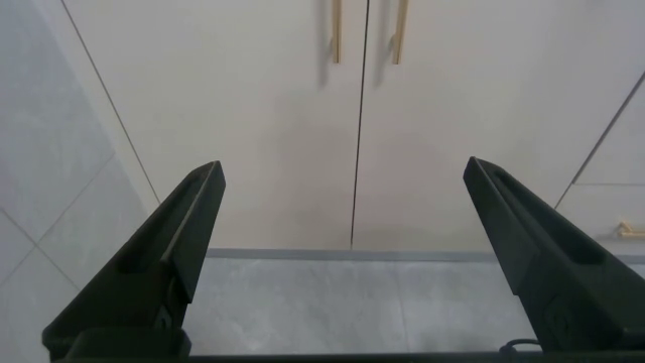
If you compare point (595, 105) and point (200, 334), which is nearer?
point (595, 105)

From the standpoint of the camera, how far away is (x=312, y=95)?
521mm

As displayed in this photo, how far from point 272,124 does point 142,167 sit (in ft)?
0.889

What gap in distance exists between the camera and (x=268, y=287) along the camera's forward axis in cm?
87.8

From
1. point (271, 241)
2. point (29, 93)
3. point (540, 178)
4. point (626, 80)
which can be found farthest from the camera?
point (271, 241)

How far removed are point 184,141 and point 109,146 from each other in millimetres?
132

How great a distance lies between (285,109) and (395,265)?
572 millimetres

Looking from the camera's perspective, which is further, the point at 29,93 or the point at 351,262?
the point at 351,262

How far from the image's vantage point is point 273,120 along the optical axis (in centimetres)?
55.3

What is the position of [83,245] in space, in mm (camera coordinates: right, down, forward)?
(-380, 95, 520)

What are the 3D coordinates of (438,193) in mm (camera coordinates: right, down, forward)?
(238, 15, 675)

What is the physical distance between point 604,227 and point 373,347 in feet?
1.961

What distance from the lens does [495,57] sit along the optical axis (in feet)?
1.570

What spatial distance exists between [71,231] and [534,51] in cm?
73.6

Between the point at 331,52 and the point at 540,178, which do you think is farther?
the point at 540,178

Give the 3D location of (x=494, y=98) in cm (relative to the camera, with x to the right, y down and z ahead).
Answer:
(27.4, -13.9, 52.4)

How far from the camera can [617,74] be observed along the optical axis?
49.6 centimetres

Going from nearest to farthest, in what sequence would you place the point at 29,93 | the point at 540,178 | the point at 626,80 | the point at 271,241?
the point at 29,93 < the point at 626,80 < the point at 540,178 < the point at 271,241

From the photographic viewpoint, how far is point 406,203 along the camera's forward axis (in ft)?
2.292

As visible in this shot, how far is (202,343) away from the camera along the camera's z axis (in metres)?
0.783

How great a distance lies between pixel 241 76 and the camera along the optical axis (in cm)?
49.8

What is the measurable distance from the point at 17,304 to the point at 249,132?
0.388 meters

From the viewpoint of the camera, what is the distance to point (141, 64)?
481mm
